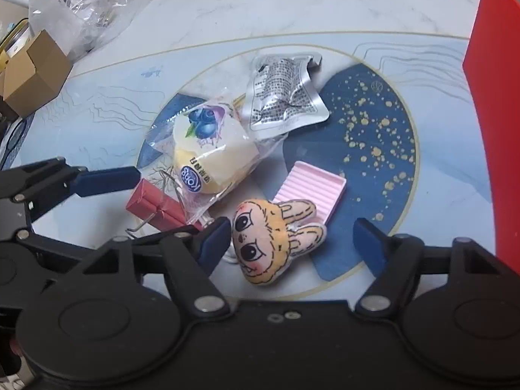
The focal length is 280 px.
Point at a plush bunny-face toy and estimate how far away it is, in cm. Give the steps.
Pixel: (271, 233)
Edge pixels: (235, 252), (315, 213)
Apparent size = √((315 − 235)² + (252 − 213)²) = 89 px
Physical size ≈ 5.2 cm
Depth = focal length × physical size / apparent size = 280 × 5.2 / 89 = 16.4 cm
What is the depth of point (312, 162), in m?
0.209
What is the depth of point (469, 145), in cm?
19.3
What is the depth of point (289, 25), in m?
0.310
